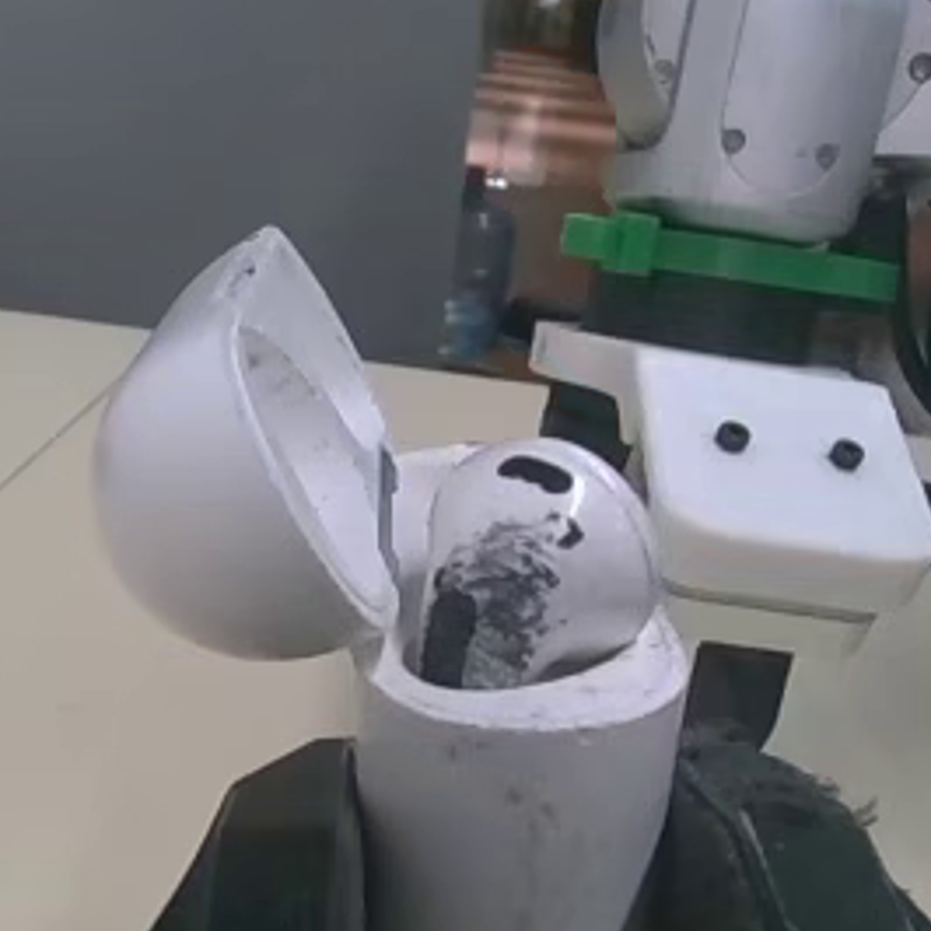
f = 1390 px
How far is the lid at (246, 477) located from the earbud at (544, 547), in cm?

1.8 centimetres.

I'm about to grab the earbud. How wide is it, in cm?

1.3 centimetres.

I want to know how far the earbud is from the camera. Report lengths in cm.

7.9 centimetres.

